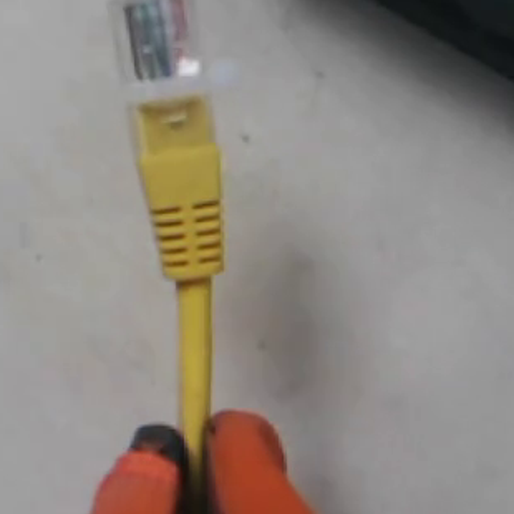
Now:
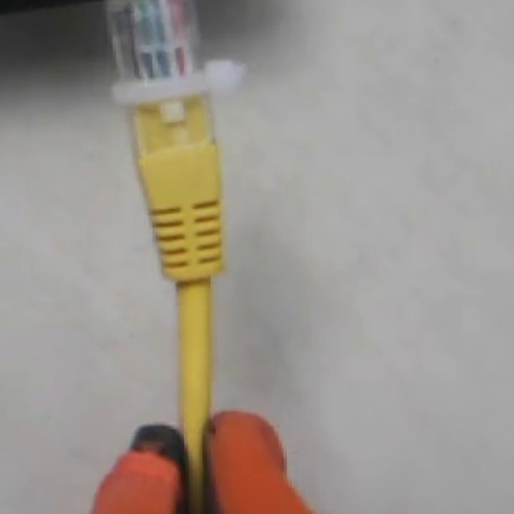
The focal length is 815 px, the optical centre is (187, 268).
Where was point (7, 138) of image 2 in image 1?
[456, 145]
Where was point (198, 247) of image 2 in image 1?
moved
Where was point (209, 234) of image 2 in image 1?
moved
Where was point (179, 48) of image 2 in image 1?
moved
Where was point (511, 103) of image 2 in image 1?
out of view
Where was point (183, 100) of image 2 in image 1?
moved
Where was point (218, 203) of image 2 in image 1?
moved
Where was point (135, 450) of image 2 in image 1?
on the gripper
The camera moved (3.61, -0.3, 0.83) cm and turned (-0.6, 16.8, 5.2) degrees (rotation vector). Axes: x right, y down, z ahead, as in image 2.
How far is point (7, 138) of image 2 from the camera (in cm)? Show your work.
In image 1: (456, 145)
Lens distortion: small
Without the rotation = (456, 145) rotated by (0.6, -16.8, -5.2) degrees = (197, 130)
Parallax in x = 197 - 7 = 190 px
Pixels from centre = 197 - 187 = 10 px
Depth = (focal length × move right - pixels from centre × move ahead) / parallax = (815 × 3.61 - 10 × 0.83) / 190 = (2942.15 - 8.3) / 190 = 2933.85 / 190 = 15.4 cm
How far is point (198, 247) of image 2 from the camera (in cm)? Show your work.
In image 1: it moved, so can't triangulate
Depth by eye ≈ 11.3 cm
